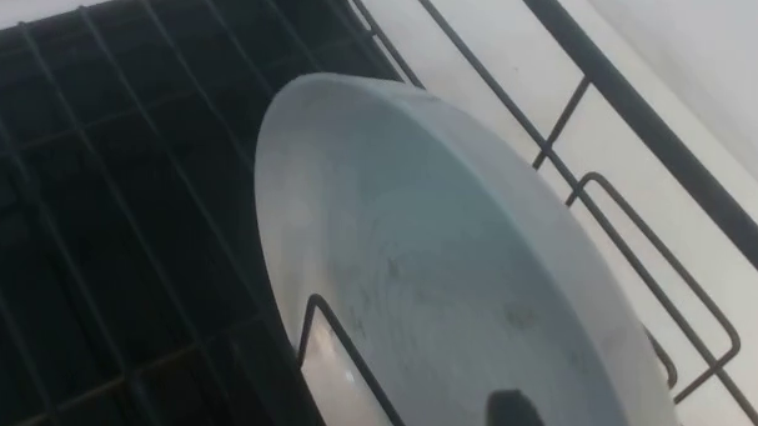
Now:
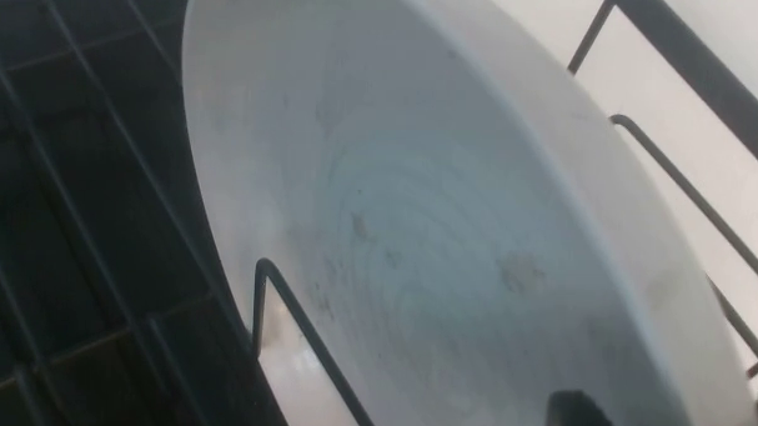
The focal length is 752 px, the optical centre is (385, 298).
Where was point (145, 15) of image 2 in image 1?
[198, 78]
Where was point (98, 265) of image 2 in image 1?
[167, 293]
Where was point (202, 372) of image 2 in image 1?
[255, 381]
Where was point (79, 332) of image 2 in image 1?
[154, 349]
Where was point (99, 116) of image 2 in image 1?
[163, 167]
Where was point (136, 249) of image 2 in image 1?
[198, 279]
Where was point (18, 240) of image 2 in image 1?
[101, 272]
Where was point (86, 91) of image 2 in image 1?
[151, 145]
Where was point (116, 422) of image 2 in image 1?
[187, 422]
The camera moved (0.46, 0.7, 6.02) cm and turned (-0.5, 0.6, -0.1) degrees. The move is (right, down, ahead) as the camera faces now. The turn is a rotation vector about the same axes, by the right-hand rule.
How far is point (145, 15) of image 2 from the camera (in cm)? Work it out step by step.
Match in image 1: (198, 78)
Lens distortion: small
Without the rotation = (198, 78) rotated by (0.5, -0.6, 0.1) degrees = (190, 70)
Disparity in y = 70 - 15 = 55 px
Pixels from centre = 70 - 298 = -228 px
Depth = (focal length × move down - pixels from centre × move ahead) / disparity = (752 × 0.7 - (-228) × 6.02) / 55 = (526.4 - (-1372.56)) / 55 = 1898.96 / 55 = 34.5 cm
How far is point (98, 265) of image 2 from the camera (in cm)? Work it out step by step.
Match in image 1: (167, 293)
Lens distortion: small
Without the rotation = (167, 293) rotated by (0.5, -0.6, 0.1) degrees = (158, 286)
Disparity in x = 158 - 98 = 60 px
Pixels from centre = 158 - 385 = -227 px
Depth = (focal length × move right - pixels from centre × move ahead) / disparity = (752 × 0.46 - (-227) × 6.02) / 60 = (345.92 - (-1366.54)) / 60 = 1712.46 / 60 = 28.5 cm
